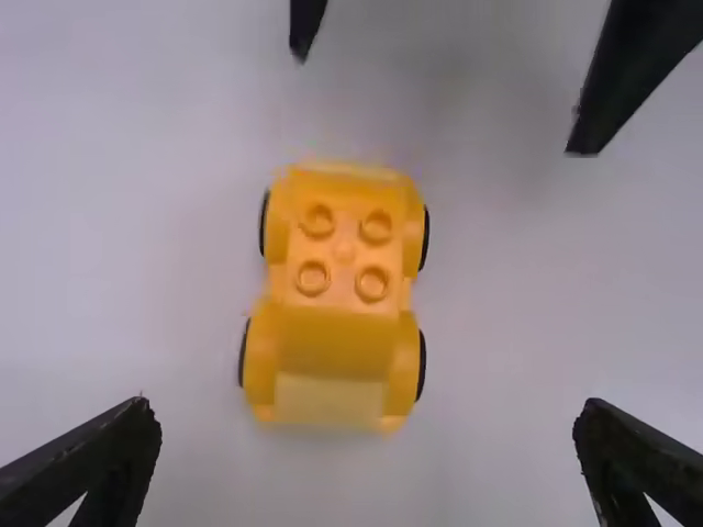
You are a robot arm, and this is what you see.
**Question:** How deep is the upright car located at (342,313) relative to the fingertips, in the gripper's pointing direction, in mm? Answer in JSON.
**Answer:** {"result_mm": 33}

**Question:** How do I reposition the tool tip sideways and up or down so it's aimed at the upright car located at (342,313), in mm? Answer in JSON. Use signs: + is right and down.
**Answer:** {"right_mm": -6, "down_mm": -8}

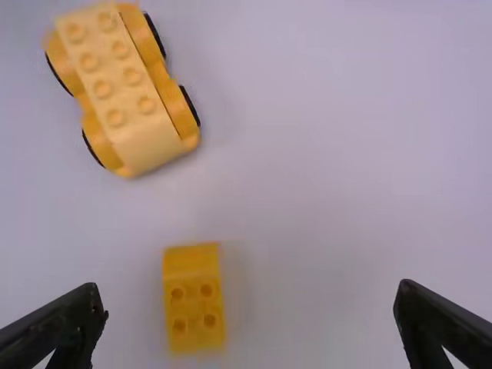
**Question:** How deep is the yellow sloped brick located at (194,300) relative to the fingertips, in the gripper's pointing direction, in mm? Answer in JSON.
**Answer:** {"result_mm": 47}

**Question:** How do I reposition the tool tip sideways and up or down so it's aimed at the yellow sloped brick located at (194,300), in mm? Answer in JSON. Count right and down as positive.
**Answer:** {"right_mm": -29, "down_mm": 51}

